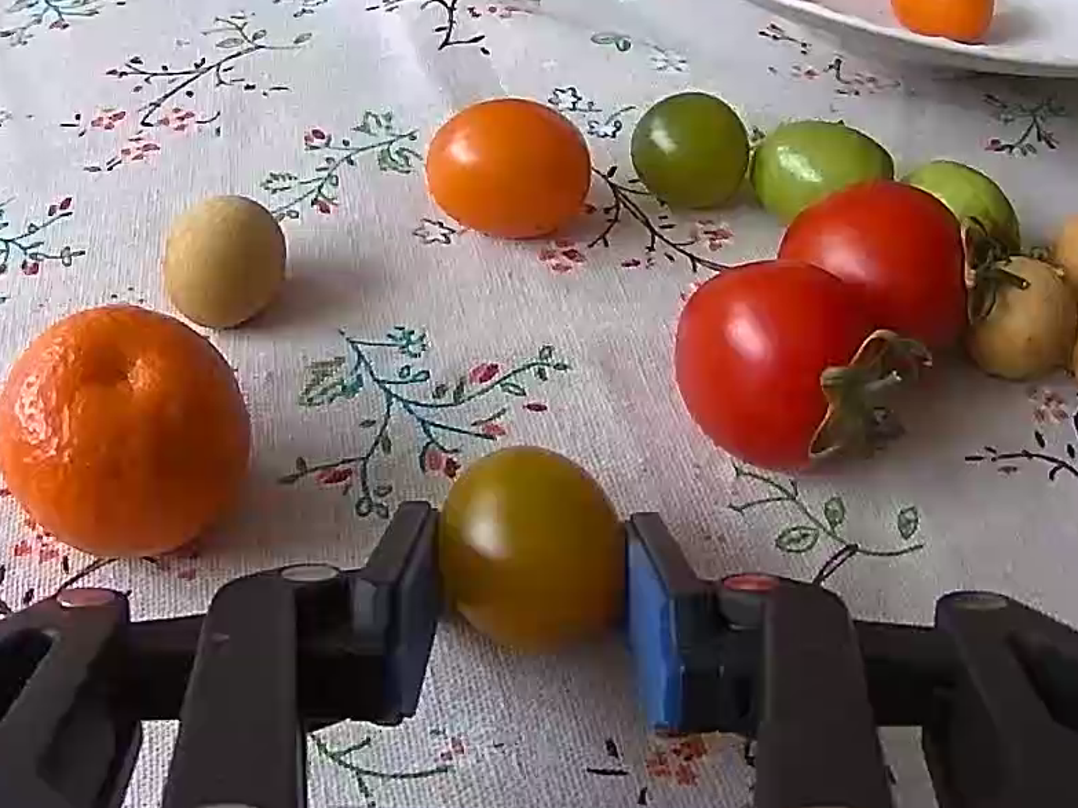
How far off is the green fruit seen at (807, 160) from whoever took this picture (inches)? 8.8 inches
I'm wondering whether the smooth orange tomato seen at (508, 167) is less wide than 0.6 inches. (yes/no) No
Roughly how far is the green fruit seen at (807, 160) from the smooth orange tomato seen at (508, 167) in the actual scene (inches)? 2.6 inches
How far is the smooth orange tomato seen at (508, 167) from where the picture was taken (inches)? 8.5 inches
